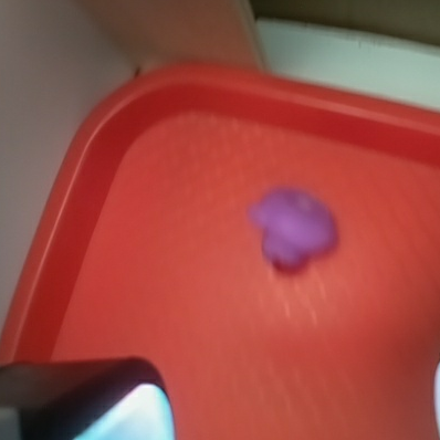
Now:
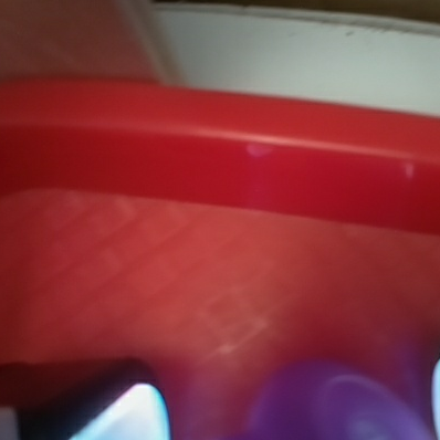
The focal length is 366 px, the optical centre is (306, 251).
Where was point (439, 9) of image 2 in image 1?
[411, 33]
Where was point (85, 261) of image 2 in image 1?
[217, 148]
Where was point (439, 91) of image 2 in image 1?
[402, 80]
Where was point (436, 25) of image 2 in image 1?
[410, 42]
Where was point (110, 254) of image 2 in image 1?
[228, 146]
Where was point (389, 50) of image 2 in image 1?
[379, 55]
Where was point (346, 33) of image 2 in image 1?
[358, 44]
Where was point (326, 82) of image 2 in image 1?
[342, 71]
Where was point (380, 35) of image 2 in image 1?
[376, 47]
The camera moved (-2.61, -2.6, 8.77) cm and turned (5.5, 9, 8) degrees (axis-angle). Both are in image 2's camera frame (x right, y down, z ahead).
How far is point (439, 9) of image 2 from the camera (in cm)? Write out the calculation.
Match in image 1: (411, 33)
Lens distortion: too large to triangulate
Depth by eye ≈ 9.0 cm
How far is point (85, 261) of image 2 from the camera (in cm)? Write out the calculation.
Match in image 1: (217, 148)
Lens distortion: too large to triangulate
Depth by eye ≈ 7.5 cm
